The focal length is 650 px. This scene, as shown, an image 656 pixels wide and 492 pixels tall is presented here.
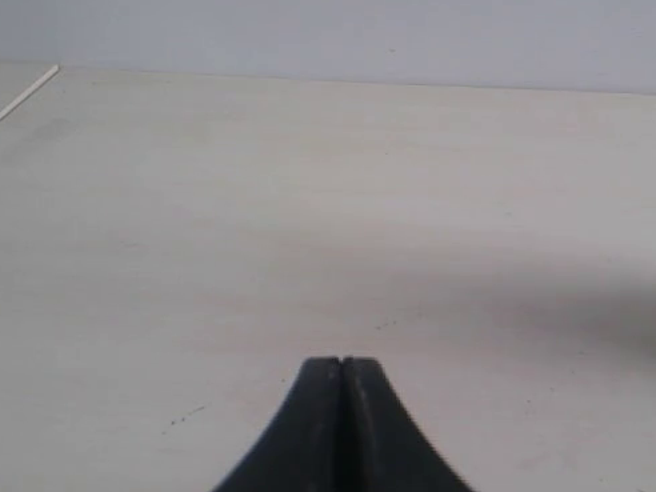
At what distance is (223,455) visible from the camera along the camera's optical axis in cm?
31.3

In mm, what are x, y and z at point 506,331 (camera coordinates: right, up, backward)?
(102, -49, -375)

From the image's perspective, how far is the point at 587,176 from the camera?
511mm

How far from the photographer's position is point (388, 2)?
2.003ft

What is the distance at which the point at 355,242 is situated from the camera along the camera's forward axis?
445 millimetres

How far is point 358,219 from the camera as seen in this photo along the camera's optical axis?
0.467 m

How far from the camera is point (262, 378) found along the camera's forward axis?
1.149ft

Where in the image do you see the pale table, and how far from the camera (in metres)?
(318, 208), 0.478 metres

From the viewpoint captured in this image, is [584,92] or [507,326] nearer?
[507,326]

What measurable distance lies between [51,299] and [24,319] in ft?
0.064

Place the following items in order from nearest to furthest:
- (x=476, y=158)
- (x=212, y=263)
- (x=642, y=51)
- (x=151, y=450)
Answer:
(x=151, y=450)
(x=212, y=263)
(x=476, y=158)
(x=642, y=51)

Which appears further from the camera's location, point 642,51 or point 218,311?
point 642,51

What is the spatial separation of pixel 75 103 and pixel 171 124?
109 millimetres

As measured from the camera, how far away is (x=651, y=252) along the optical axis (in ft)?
1.418

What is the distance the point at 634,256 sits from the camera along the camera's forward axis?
16.87 inches

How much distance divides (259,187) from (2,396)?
0.230 metres

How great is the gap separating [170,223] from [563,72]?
408mm

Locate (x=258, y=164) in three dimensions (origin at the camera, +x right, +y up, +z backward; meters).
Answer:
(-0.057, 0.066, -0.531)
